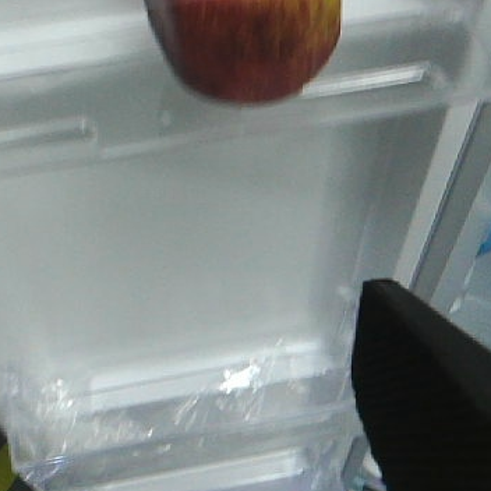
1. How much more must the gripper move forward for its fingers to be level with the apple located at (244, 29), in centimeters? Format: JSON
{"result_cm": 13.0}
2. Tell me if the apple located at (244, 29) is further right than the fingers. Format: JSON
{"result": true}
